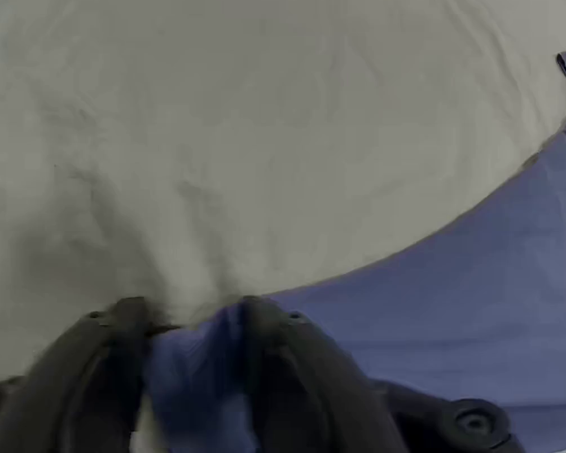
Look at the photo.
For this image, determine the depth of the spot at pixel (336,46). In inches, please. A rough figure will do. 7
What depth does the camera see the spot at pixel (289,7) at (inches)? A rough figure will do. 6
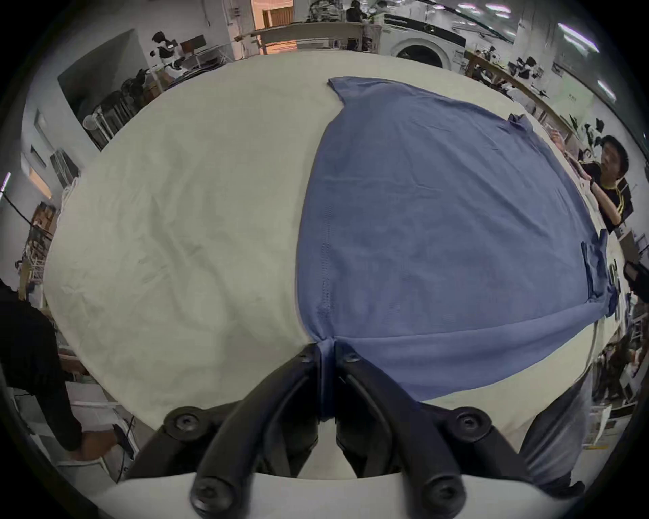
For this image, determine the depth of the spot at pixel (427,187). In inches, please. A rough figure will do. 7
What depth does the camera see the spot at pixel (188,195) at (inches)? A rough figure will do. 7
